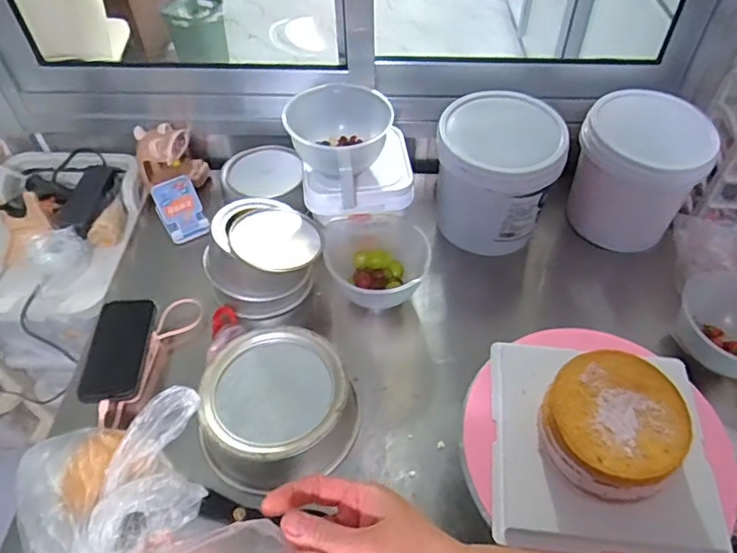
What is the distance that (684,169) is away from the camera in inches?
35.12

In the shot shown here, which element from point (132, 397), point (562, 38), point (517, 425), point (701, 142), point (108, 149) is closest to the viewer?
point (517, 425)

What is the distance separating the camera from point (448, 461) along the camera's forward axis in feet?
2.31

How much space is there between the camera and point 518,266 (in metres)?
1.00

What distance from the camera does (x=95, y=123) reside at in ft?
3.48

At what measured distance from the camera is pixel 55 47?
1.78 meters

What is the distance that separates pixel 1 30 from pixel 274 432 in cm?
77.2

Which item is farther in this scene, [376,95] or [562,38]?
[562,38]

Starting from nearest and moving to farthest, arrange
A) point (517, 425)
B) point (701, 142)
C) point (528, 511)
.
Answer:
point (528, 511) < point (517, 425) < point (701, 142)

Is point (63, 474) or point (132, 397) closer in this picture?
point (63, 474)

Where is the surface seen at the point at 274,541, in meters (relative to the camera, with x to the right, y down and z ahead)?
(-0.059, 0.168, 0.358)

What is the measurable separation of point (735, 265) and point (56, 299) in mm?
1103

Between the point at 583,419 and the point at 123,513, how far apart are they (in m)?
0.49

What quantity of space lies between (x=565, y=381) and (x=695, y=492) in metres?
0.17

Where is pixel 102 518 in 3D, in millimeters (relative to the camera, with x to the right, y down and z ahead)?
(-279, 255, 603)

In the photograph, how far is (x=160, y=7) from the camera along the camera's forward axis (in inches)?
92.65

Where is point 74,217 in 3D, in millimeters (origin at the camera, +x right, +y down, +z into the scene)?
(-490, -99, 961)

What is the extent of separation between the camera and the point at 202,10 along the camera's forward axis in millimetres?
2447

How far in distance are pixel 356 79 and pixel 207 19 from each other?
6.057 feet

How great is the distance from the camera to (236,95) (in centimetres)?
108.2

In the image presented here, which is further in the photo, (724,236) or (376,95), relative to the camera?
(724,236)

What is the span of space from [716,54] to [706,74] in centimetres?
3.4

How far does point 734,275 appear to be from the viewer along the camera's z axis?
2.591 feet
